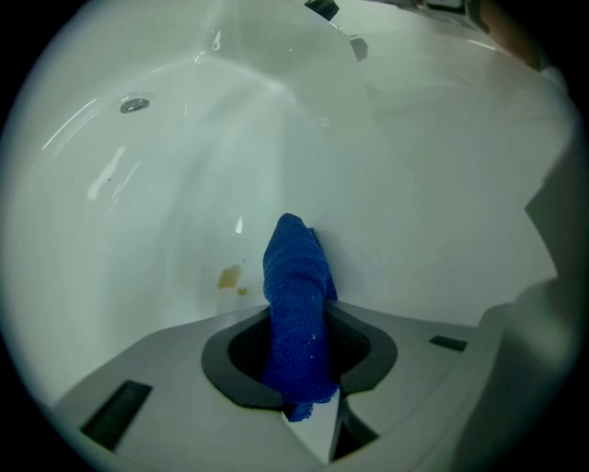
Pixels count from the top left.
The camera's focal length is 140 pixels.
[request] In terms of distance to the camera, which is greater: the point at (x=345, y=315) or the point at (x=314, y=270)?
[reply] the point at (x=314, y=270)
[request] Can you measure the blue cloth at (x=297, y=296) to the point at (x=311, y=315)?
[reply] 0.014 m
